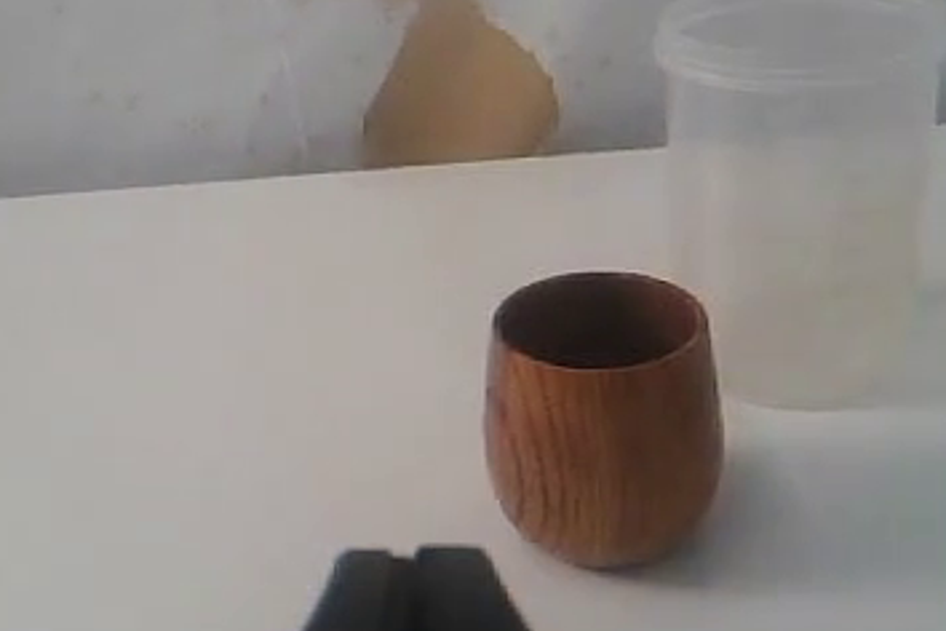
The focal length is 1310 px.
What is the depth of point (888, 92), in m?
0.456
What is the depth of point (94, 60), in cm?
77.7
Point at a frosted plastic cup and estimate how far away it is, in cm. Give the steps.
Pixel: (800, 86)
Edges: (669, 193), (923, 193)
Size in pixels = 923 - 669 = 254 px
Actual size ≈ 9.0 cm
Depth = focal length × actual size / size in pixels = 1310 × 9.0 / 254 = 46.4 cm
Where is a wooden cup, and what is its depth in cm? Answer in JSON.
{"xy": [602, 429], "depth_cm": 38.8}
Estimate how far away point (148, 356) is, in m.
0.578
